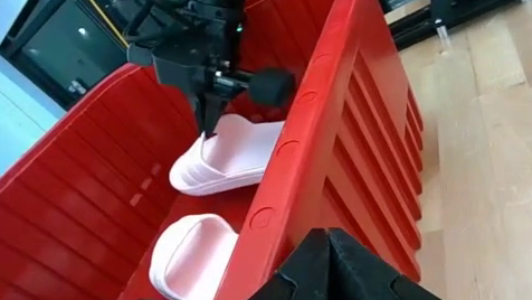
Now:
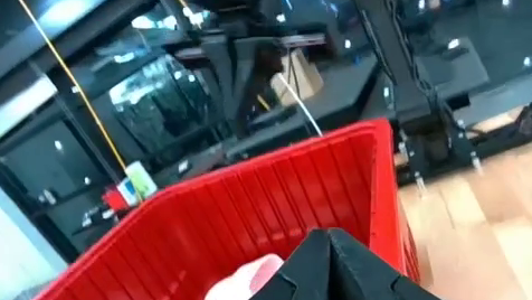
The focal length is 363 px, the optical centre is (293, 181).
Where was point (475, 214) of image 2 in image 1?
[512, 72]
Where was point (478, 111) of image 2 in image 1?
out of view
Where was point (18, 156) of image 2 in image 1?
[38, 45]
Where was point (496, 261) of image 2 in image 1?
[530, 139]
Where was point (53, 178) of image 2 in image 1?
[78, 67]
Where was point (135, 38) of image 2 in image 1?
out of view
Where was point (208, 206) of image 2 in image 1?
[167, 86]
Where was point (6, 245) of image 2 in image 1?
hidden
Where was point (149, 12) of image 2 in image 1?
out of view
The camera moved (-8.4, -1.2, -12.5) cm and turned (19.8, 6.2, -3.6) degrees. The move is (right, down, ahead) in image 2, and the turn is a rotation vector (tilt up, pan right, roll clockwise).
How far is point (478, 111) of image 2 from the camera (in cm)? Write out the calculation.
In image 1: out of view, so can't triangulate
Estimated depth ≈ 84.4 cm
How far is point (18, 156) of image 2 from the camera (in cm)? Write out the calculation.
In image 1: (38, 45)
Lens distortion: small
Corrected for the turn = (38, 45) rotated by (-19.8, -6.2, 3.6) degrees = (2, 154)
Parallax in x = 2 - 18 = -16 px
Pixels from centre = 2 - 293 = -291 px
Depth = (focal length × move right - pixels from centre × move ahead) / parallax = (363 × (-8.4) - (-291) × (-12.5)) / (-16) = (-3049.2 - 3637.5) / (-16) = -6686.7 / (-16) = 417.9 cm
